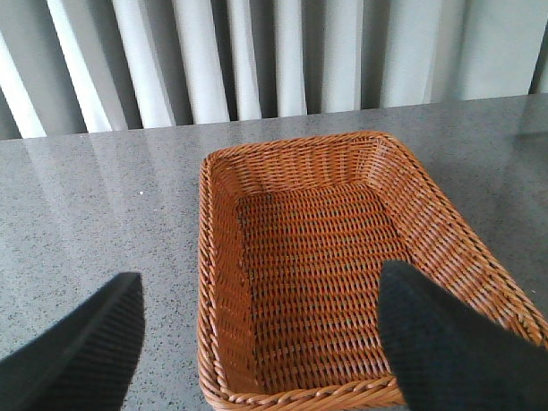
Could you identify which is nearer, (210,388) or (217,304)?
(210,388)

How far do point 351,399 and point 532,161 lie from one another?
0.46 meters

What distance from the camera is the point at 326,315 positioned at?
1.270 feet

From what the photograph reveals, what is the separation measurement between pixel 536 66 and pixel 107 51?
26.43 inches

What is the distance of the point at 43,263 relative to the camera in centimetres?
47.9

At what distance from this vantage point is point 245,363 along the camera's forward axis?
0.34m

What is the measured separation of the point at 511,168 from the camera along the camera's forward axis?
0.57m

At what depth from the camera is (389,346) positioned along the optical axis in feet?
0.40

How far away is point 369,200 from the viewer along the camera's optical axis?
1.676ft

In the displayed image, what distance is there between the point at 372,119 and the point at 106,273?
0.46 meters

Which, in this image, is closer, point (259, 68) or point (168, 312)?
point (168, 312)

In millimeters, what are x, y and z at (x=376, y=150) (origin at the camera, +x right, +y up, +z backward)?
(123, 66, -530)

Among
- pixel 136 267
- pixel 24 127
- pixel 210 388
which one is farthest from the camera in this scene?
pixel 24 127

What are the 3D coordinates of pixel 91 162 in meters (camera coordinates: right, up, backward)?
(-0.266, 0.063, -0.645)

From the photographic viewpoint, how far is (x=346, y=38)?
0.67 meters

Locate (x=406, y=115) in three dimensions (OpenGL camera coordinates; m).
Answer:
(0.214, 0.144, -0.708)

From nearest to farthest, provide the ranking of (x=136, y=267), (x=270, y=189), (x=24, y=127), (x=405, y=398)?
(x=405, y=398), (x=136, y=267), (x=270, y=189), (x=24, y=127)

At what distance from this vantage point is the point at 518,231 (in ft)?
1.57

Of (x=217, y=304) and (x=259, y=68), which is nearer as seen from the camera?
(x=217, y=304)

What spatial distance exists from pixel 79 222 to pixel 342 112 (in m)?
0.44

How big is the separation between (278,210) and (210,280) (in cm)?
16.8

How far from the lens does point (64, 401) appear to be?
7.6 centimetres

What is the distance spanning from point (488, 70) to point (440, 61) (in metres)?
0.08
